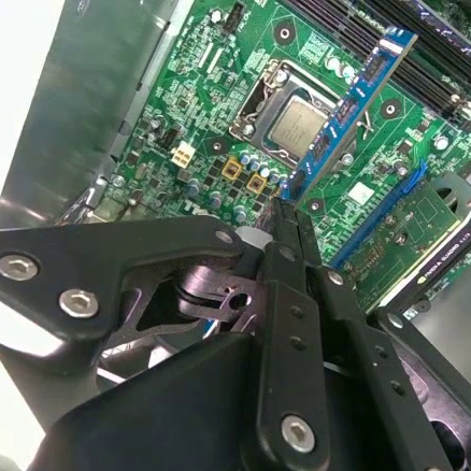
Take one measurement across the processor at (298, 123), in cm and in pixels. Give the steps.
True span ≈ 3.0 cm
Endpoints: (283, 148), (311, 104)
Span in the image = sqrt((311 - 283)^2 + (148 - 104)^2) = 52 px
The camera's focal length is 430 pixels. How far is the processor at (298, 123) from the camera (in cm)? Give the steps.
Distance from the camera = focal length * true span / span in the image = 430 * 3.0 / 52 = 24.8 cm
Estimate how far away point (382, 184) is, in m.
0.27
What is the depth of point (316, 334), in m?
0.09
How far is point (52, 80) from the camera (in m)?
0.12
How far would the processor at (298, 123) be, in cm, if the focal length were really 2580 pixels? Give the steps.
Distance from the camera = focal length * true span / span in the image = 2580 * 3.0 / 52 = 148.8 cm
